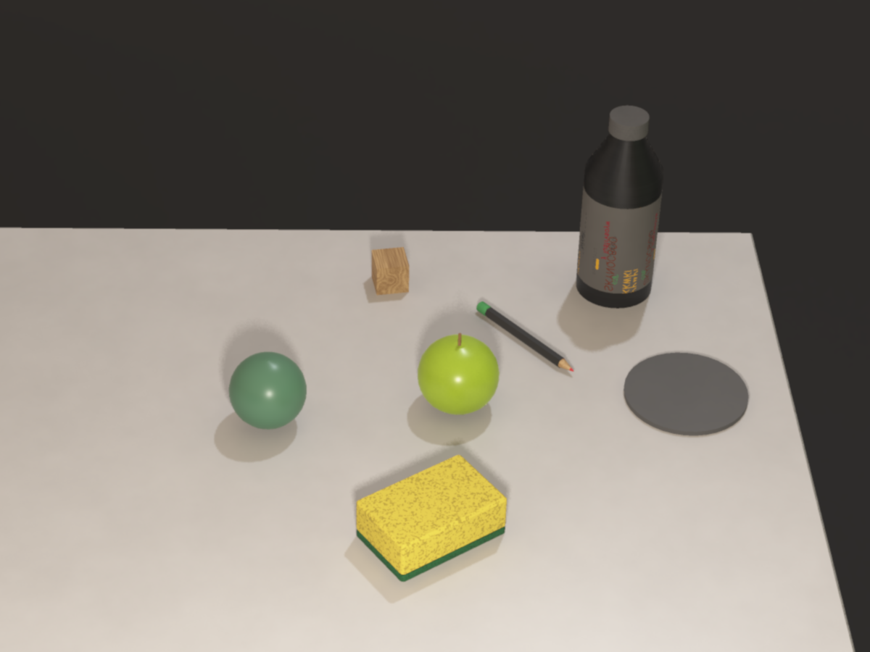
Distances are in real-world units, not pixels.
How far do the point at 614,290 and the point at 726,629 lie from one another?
35.3cm

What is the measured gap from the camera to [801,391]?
268.4 centimetres

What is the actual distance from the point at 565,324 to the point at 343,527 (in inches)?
11.35

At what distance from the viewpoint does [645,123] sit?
1547mm

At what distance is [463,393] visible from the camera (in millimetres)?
1487

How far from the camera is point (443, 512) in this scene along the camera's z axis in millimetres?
1387

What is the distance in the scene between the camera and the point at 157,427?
4.924ft

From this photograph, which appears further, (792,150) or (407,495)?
(792,150)

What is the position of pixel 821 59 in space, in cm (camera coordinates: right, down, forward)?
(63.7, -44.0, 337.0)

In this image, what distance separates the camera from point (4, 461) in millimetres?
1468

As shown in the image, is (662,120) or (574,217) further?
(662,120)

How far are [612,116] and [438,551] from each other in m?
0.378

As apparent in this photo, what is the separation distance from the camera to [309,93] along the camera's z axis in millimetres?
3247

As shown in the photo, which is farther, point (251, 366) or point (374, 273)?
point (374, 273)

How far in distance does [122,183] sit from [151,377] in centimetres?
152.8

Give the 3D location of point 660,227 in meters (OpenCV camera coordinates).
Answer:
(0.327, -0.143, 2.974)

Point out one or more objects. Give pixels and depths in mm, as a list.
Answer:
- coaster (686, 394): 1539 mm
- sponge (431, 517): 1383 mm

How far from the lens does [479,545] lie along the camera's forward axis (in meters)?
1.409
